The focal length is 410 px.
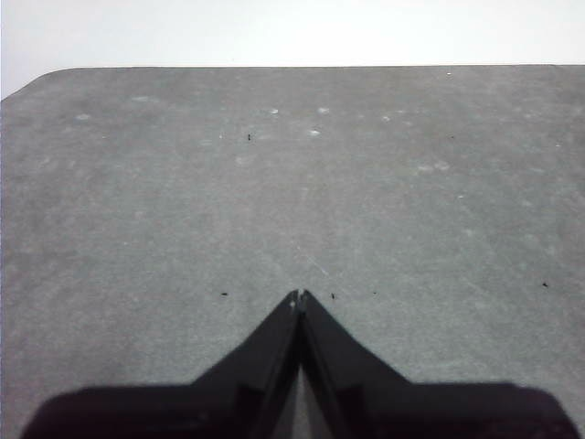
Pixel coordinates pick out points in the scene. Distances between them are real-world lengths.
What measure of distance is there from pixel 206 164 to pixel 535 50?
61.0 cm

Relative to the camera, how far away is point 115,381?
0.749 feet

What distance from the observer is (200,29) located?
66.5cm

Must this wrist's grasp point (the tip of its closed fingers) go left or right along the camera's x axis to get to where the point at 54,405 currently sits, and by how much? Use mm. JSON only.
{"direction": "left", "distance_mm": 32}

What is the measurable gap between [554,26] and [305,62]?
1.346 ft

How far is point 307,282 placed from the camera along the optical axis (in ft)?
0.95

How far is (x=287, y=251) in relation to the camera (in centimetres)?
31.5

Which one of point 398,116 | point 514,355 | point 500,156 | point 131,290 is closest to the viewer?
point 514,355

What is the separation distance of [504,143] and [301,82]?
12.19 inches

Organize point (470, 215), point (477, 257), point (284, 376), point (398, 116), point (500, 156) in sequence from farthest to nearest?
point (398, 116) → point (500, 156) → point (470, 215) → point (477, 257) → point (284, 376)

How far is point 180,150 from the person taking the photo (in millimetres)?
451

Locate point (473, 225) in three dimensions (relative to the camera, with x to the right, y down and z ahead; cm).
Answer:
(14.3, 0.4, 34.2)

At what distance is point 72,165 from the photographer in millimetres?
424

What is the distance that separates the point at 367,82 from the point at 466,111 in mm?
160

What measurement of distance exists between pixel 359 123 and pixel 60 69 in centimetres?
51.6

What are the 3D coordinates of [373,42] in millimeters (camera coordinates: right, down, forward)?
(122, -293, 686)

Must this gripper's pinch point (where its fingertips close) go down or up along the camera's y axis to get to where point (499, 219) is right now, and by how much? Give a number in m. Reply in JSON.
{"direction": "up", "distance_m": 0.027}

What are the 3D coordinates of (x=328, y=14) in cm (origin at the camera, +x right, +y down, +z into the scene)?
(4.6, -32.5, 65.9)

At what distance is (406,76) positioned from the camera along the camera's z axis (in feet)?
2.16

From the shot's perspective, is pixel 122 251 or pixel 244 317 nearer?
pixel 244 317

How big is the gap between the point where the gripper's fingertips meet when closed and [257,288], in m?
0.16

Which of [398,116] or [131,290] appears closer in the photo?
[131,290]

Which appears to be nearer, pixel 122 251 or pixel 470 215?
pixel 122 251

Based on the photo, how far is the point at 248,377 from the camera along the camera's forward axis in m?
0.08

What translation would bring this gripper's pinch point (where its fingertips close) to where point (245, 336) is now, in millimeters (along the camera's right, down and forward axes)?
(-33, 44, 120)

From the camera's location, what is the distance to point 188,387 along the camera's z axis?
57mm

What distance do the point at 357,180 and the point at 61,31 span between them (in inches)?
22.35
